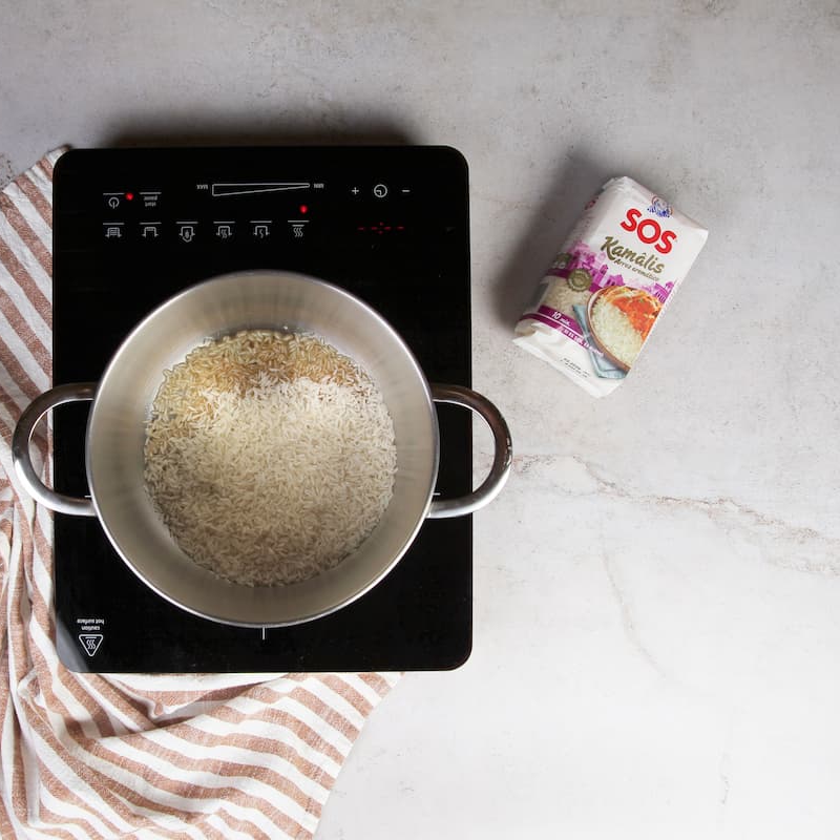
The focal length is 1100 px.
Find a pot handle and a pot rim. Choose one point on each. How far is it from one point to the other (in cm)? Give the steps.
Pot handle: at (496, 465), depth: about 65.6 cm
Pot rim: at (352, 302), depth: about 68.9 cm
Difference across the image: about 13.0 cm
Depth difference = 68.9 - 65.6 = 3.3 cm
Total distance = sqrt(difference across the image^2 + depth difference^2) = sqrt(13.0^2 + 3.3^2) = 13.4 cm
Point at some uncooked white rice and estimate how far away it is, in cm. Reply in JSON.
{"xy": [268, 456], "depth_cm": 74.0}
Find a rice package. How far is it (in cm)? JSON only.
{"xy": [609, 286], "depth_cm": 76.3}
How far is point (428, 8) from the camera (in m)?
0.82
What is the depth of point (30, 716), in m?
0.81
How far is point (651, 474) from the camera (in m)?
0.83
